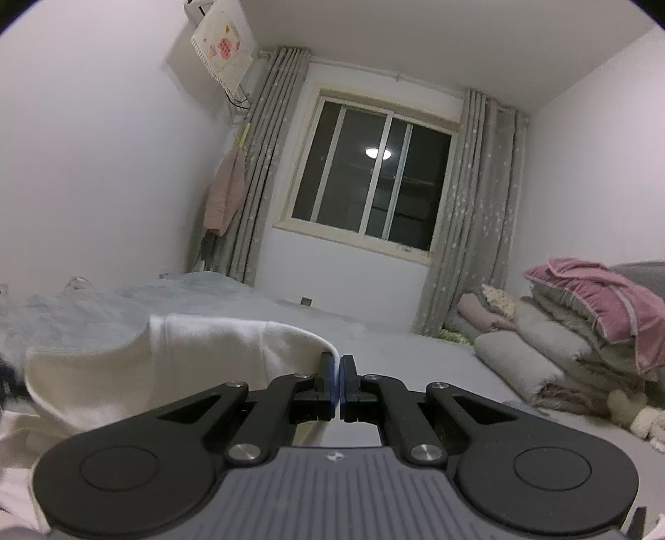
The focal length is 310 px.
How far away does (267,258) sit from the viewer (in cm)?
263.5

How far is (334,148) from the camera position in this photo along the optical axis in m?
2.73

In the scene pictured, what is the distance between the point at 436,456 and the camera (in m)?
0.06

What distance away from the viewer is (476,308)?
6.814 feet

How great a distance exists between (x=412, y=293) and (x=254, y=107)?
2.19 m

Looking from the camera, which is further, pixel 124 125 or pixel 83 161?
pixel 124 125

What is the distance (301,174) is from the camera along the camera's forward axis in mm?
2708

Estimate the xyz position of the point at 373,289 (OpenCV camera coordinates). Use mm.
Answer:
(323, 10, 2631)

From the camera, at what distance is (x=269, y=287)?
2.64 metres

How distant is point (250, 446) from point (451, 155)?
306.1 cm

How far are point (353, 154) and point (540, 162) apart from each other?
1.74m

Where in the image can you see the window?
(370, 183)

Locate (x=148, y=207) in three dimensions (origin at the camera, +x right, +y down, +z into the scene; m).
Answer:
(-1.248, -0.542, 1.752)

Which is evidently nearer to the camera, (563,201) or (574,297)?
(574,297)

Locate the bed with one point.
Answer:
(374,332)

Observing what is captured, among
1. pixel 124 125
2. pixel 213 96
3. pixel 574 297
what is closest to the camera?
pixel 574 297

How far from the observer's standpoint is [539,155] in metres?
2.12

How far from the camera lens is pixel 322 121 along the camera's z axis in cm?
269.6

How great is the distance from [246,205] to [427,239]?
1.66 m
